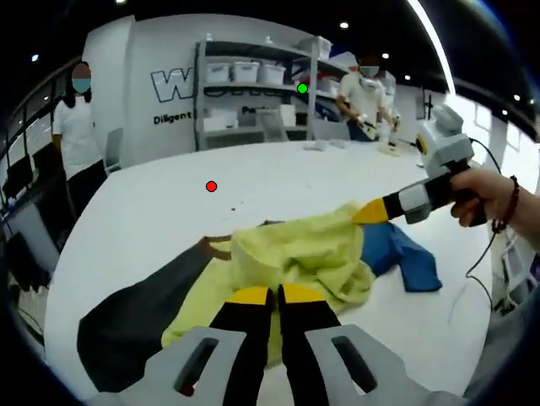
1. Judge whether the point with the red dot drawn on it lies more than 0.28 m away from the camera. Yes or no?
yes
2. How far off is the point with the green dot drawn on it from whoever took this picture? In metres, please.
2.004
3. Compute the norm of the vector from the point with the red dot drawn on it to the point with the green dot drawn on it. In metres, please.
2.180
